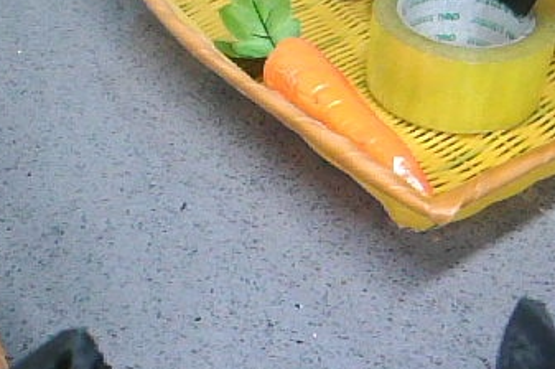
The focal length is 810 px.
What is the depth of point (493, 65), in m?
0.443
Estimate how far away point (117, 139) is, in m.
0.472
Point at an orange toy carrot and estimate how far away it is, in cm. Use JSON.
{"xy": [297, 71], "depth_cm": 45.7}
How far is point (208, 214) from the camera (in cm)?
42.9
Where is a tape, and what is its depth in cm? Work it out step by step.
Location: (458, 66)
Edge pixels: (370, 30), (546, 74)
Apparent span = sqrt((546 - 370)^2 + (74 - 30)^2) = 181 px
Physical span ≈ 10.4 cm
Distance = focal length * physical span / apparent span = 810 * 10.4 / 181 = 46.5 cm
